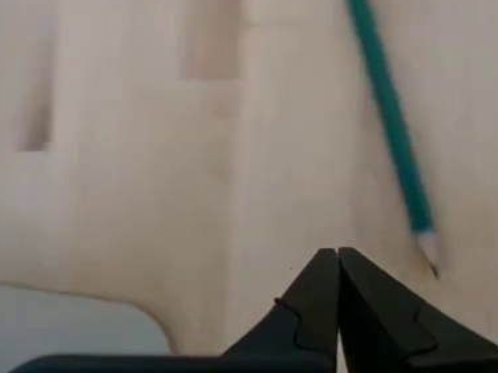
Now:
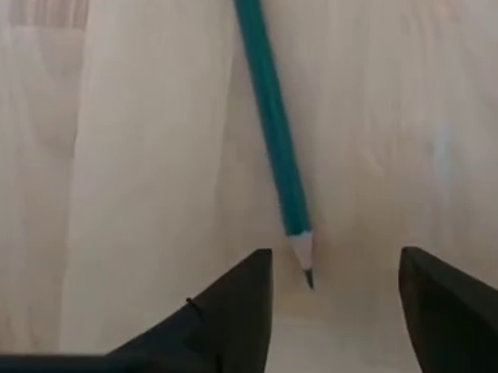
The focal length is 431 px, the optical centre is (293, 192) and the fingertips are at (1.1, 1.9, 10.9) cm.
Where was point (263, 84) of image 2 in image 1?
[387, 111]
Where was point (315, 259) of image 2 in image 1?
[441, 254]
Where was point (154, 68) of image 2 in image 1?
[297, 108]
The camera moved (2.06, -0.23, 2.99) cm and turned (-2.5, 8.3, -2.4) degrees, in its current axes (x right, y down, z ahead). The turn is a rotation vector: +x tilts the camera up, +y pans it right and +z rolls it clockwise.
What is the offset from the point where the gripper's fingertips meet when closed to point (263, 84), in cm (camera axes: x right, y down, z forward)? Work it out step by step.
In image 1: (387, 111)
Lens distortion: small
Corrected for the turn = (387, 111) rotated by (2.5, -8.3, 2.4) degrees = (327, 96)
Shift in x = 327 − 263 = 64 px
Pixels from centre = 327 − 293 = 34 px
Depth = (focal length × move right − pixels from centre × move ahead) / shift = (431 × 2.06 − 34 × 2.99) / 64 = (887.86 − 101.66) / 64 = 786.2 / 64 = 12.3 cm
Right of the camera = (x − centre x) × depth / focal length = (263 − 293) × 12.3 / 431 = -0.9 cm
Down from the camera = (y − centre y) × depth / focal length = (84 − 192) × 12.3 / 431 = -3.1 cm
From the fingertips = (right, down, depth) − fingertips = (-0.9, -3.1, 12.3) − (1.1, 1.9, 10.9) = (-2.0, -5.0, 1.4) cm
Between the fingers? no
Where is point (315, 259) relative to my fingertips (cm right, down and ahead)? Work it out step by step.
In image 1: (441, 254)
Lens distortion: small
Corrected for the turn = (441, 254) rotated by (2.5, -8.3, 2.4) degrees = (371, 238)
Shift in x = 371 − 315 = 56 px
Pixels from centre = 371 − 293 = 78 px
Depth = (focal length × move right − pixels from centre × move ahead) / shift = (431 × 2.06 − 78 × 2.99) / 56 = (887.86 − 233.22) / 56 = 654.64 / 56 = 11.7 cm
Right of the camera = (x − centre x) × depth / focal length = (315 − 293) × 11.7 / 431 = 0.6 cm
Down from the camera = (y − centre y) × depth / focal length = (259 − 192) × 11.7 / 431 = 1.8 cm
From the fingertips = (right, down, depth) − fingertips = (0.6, 1.8, 11.7) − (1.1, 1.9, 10.9) = (-0.5, -0.1, 0.8) cm
Between the fingers? maybe
